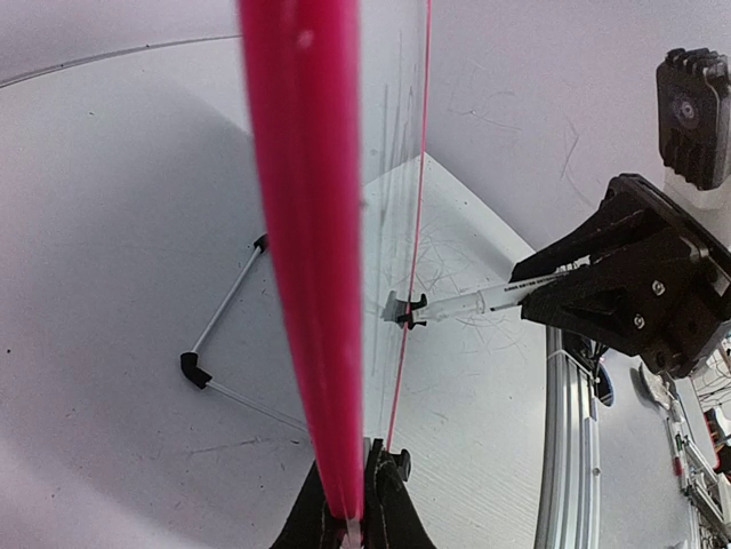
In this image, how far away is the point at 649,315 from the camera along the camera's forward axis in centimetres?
14.3

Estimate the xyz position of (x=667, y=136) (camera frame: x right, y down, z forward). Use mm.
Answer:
(135, -57, 125)

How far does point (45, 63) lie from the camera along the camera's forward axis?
0.331m

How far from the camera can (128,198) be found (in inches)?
11.48

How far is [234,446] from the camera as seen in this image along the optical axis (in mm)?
223

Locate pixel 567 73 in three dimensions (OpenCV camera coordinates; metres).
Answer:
(0.363, -0.332, 0.544)

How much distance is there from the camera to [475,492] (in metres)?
0.290

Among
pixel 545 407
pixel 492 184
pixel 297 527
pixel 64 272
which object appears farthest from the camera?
pixel 492 184

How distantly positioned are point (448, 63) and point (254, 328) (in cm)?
57.9

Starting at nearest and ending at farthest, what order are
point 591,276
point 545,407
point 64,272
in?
point 591,276, point 64,272, point 545,407

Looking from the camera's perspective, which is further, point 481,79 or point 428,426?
point 481,79

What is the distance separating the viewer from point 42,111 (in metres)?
0.287

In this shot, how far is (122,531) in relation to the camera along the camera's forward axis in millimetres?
153

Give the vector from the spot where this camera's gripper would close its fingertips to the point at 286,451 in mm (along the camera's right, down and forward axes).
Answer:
(-47, 72, 146)

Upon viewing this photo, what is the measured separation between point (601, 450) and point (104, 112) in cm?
73.1

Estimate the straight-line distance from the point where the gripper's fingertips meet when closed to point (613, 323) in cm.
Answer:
14.0

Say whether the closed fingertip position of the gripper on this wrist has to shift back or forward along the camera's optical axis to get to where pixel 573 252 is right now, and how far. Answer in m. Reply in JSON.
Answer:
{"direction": "forward", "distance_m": 0.060}

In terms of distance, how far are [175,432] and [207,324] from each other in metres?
0.085

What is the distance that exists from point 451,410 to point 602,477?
0.880 feet

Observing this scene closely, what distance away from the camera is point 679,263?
124mm

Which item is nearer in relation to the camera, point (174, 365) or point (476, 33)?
point (174, 365)

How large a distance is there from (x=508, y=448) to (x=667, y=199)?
11.32 inches

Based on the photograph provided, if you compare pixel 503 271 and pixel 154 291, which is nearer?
pixel 154 291

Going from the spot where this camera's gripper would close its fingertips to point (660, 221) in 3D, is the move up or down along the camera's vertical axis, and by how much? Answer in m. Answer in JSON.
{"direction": "up", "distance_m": 0.073}

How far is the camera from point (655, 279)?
0.428ft

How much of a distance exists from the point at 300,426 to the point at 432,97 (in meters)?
0.612

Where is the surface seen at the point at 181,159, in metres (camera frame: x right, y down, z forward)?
(-0.175, -0.108, 0.353)
